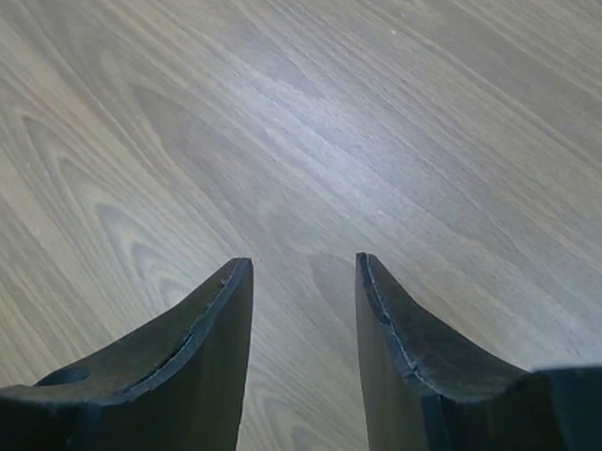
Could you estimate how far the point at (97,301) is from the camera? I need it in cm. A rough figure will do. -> 33 centimetres
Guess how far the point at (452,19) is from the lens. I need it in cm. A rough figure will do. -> 30 centimetres
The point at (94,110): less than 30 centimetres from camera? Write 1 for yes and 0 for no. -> 0
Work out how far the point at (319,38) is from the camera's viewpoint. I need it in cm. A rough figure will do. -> 32 centimetres
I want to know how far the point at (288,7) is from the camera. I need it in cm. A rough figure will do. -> 33 centimetres
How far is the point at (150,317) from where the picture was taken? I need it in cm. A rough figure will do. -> 32 centimetres
